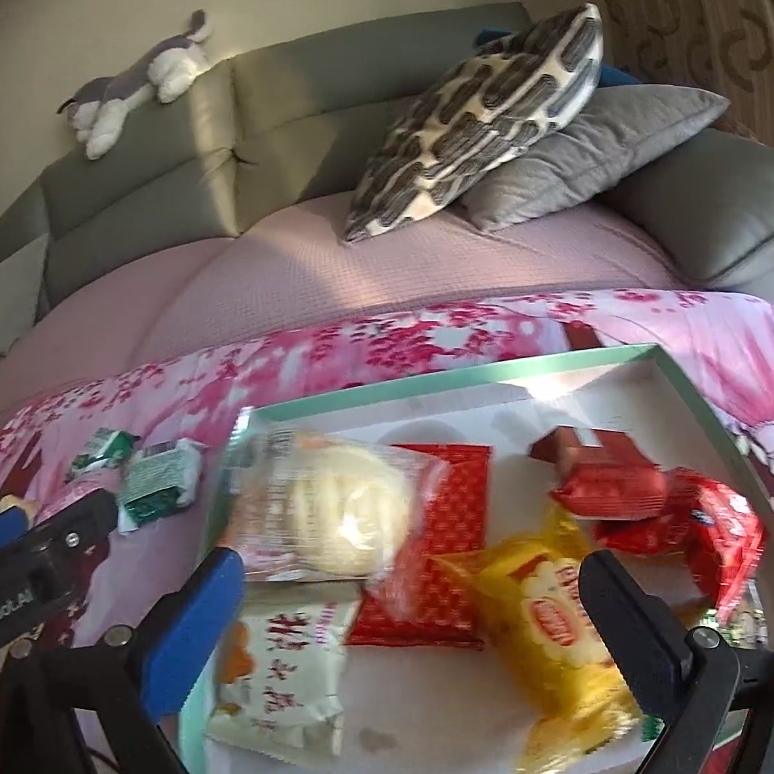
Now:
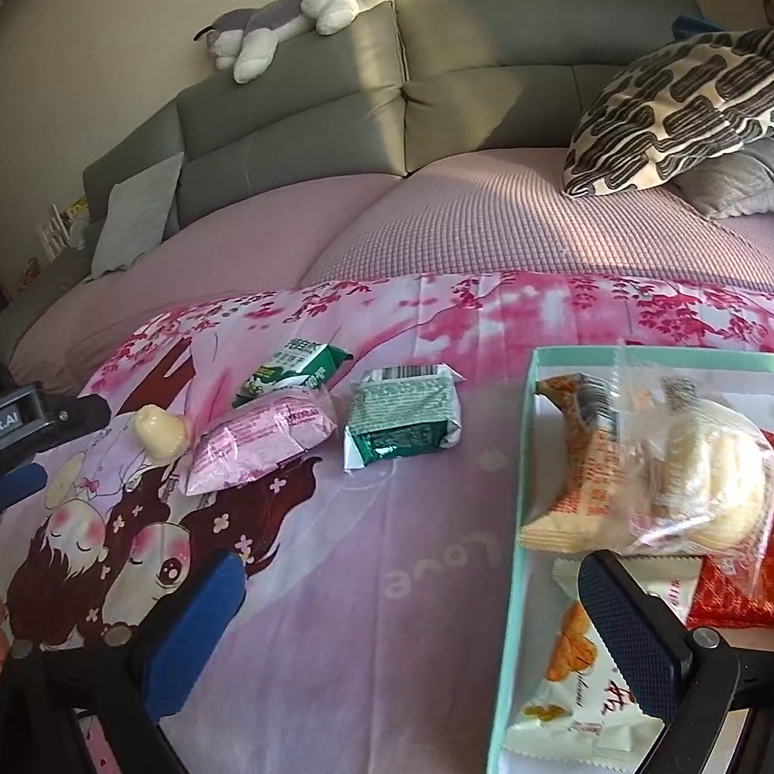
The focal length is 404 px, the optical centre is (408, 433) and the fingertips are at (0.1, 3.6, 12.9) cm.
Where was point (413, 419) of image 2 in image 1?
[153, 489]
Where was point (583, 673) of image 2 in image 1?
[246, 678]
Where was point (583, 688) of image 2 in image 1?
[248, 690]
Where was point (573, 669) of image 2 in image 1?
[239, 675]
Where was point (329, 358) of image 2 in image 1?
[123, 441]
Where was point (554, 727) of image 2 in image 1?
[240, 721]
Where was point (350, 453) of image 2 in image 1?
[124, 519]
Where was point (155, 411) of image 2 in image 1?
[12, 500]
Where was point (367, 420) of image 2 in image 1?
[128, 492]
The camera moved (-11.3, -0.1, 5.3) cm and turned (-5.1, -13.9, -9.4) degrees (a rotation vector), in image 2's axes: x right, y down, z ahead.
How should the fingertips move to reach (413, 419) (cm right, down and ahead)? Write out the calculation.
In image 1: (153, 489)
Lens distortion: too large to triangulate
Depth by eye ≈ 21.0 cm
Right of the camera = (x − centre x) × depth ÷ focal length = (413 − 408) × 21.0 ÷ 404 = 0.3 cm
Down from the camera = (y − centre y) × depth ÷ focal length = (419 − 433) × 21.0 ÷ 404 = -0.7 cm
From the fingertips = (right, down, depth) − fingertips = (0.3, -0.7, 21.0) − (0.1, 3.6, 12.9) = (0.2, -4.3, 8.1) cm
Would closing now pinch that exact spot? no
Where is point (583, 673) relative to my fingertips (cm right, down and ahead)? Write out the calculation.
In image 1: (246, 678)
Lens distortion: too large to triangulate
Depth by eye ≈ 11.7 cm
Right of the camera ≈ 6.4 cm
Down from the camera ≈ 8.7 cm
From the fingertips = (right, down, depth) − fingertips = (6.4, 8.7, 11.7) − (0.1, 3.6, 12.9) = (6.3, 5.1, -1.2) cm
Would closing now pinch that exact spot? no
